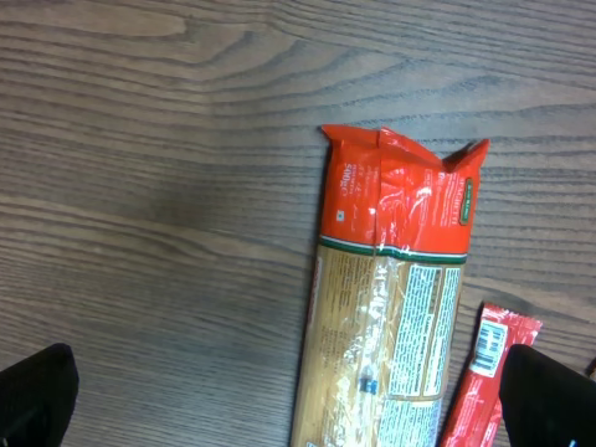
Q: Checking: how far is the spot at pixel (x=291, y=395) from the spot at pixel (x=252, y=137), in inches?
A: It comes to 6.5 inches.
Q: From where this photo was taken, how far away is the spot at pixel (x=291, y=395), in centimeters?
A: It's 25.9 centimeters away.
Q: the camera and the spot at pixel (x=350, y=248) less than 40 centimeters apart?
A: yes
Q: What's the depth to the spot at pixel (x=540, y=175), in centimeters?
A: About 24.5 centimeters from the camera.
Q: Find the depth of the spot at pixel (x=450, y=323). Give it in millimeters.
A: The depth is 226 millimeters.
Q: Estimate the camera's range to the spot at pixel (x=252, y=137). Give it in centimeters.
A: It's roughly 24.0 centimeters from the lens.
